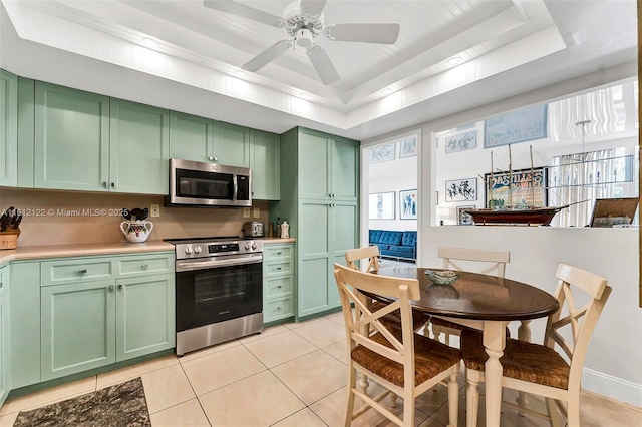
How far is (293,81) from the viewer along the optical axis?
105 inches

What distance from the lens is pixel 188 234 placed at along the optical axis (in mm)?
3037

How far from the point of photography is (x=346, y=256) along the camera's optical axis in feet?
6.95

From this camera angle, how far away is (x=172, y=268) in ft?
7.89

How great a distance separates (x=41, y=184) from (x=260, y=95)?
72.1 inches

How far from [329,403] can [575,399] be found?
128 centimetres

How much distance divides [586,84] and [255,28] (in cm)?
243

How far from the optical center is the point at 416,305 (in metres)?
1.30

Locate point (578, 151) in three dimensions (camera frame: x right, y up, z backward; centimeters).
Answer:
(488, 117, -532)

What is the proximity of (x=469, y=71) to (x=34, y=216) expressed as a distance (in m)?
3.69

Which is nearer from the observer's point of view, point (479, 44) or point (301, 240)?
point (479, 44)

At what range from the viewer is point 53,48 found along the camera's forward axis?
1702mm

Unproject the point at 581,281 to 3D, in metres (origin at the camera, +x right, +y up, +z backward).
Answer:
(1.27, -0.33, -1.37)

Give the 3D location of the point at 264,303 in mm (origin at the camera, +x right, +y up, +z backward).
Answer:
(-602, -953, -2979)

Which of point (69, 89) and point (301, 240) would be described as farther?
point (301, 240)

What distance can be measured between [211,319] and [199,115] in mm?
1978

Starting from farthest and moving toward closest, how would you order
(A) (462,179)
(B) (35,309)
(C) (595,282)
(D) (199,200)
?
(A) (462,179) > (D) (199,200) > (B) (35,309) > (C) (595,282)

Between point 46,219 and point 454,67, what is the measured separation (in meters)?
3.60

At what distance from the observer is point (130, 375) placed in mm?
2145

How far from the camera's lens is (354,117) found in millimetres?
3146

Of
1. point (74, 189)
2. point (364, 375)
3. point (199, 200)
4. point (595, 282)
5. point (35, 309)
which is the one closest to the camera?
point (595, 282)

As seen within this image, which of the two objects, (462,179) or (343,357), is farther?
(462,179)

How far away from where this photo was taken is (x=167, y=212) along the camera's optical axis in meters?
2.93
